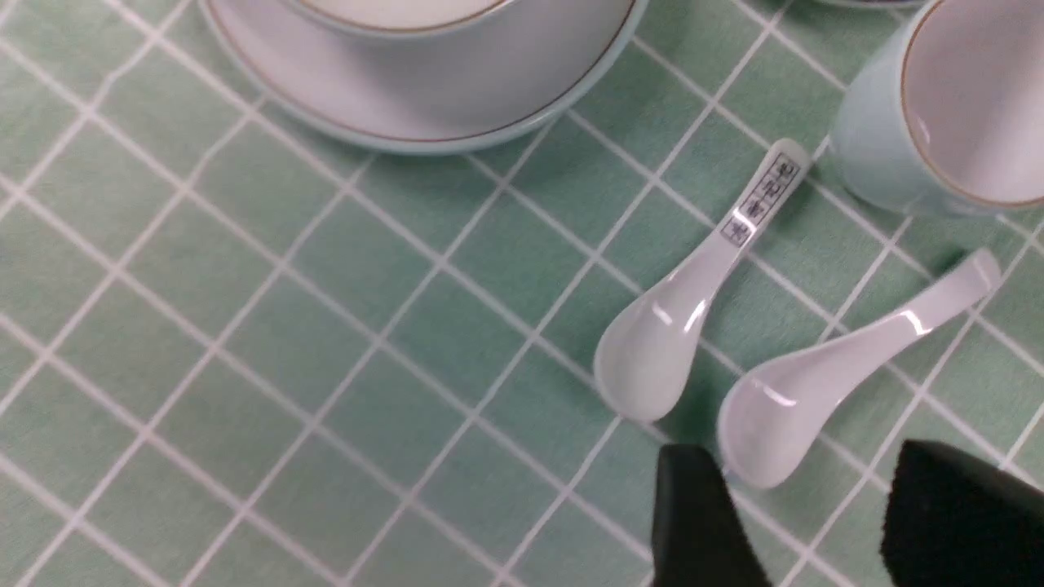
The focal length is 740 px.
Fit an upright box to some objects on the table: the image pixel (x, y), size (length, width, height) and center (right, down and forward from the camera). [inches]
1. white ceramic spoon: [643, 361], [5.1, 1.4, 0.9], [2.8, -0.4, 11.6] in
2. white ceramic spoon: [771, 418], [5.4, 1.6, 0.8], [5.3, 0.9, 11.7] in

